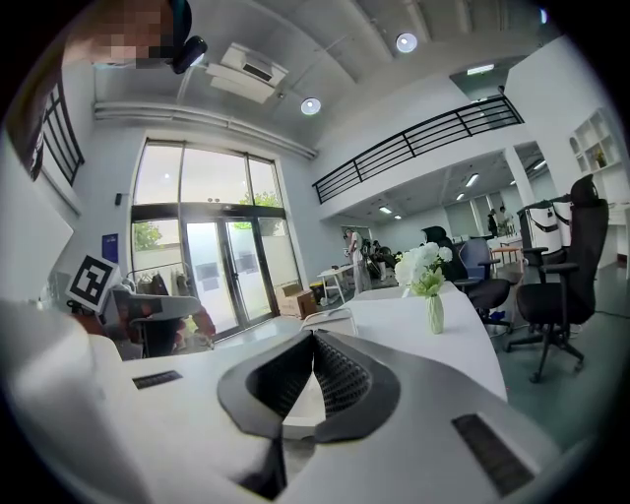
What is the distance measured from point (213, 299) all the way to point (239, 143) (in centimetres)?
365.4

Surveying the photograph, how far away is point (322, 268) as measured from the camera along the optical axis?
14.013ft

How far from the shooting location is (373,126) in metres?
3.132

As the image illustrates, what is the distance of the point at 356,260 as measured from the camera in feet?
10.257

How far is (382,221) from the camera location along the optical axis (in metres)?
6.770

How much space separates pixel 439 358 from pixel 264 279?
10.795 feet

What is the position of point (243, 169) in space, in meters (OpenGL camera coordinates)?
(-1.838, 2.170, -3.268)

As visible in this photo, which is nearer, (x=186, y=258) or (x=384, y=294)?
(x=384, y=294)

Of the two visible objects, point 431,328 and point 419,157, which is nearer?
point 431,328

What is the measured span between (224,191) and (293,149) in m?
2.559

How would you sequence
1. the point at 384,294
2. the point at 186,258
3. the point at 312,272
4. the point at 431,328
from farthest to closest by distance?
the point at 312,272, the point at 186,258, the point at 384,294, the point at 431,328

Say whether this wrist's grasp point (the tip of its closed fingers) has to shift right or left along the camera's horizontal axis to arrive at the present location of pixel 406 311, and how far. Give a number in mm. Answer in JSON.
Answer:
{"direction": "right", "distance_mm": 423}

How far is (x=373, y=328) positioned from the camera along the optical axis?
0.553m

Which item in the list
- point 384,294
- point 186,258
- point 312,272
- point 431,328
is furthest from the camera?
point 312,272

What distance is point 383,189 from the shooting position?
3.263 m

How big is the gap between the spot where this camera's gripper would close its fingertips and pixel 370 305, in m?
0.823

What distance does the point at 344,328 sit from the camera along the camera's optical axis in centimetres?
47.7

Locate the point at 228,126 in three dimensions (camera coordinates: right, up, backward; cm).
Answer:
(-203.1, 300.4, -253.0)

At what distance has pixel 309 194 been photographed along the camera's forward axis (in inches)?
175.40

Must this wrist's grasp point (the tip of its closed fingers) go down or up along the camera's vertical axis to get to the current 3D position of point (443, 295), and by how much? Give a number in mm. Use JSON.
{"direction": "down", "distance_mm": 149}

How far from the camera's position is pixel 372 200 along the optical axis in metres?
4.190

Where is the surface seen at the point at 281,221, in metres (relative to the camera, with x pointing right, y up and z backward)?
(-0.930, 0.881, -3.859)

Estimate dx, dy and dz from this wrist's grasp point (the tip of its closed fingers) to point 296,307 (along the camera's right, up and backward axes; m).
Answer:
(-0.372, -0.994, -2.742)

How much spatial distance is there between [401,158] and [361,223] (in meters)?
3.610

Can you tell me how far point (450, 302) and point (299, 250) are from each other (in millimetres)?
3470

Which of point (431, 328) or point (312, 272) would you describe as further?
point (312, 272)

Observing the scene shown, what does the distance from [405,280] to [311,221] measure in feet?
13.406
